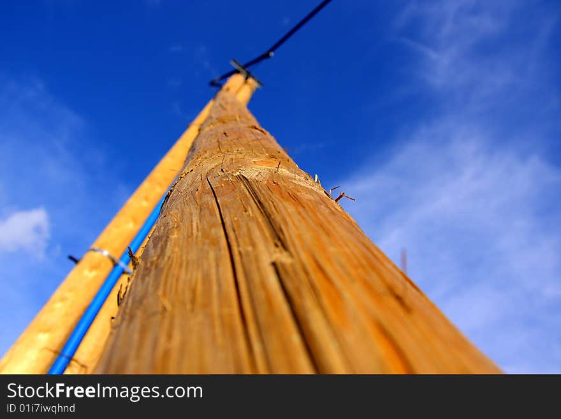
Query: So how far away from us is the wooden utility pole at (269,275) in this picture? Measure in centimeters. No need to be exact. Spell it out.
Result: Thirty-four centimetres.
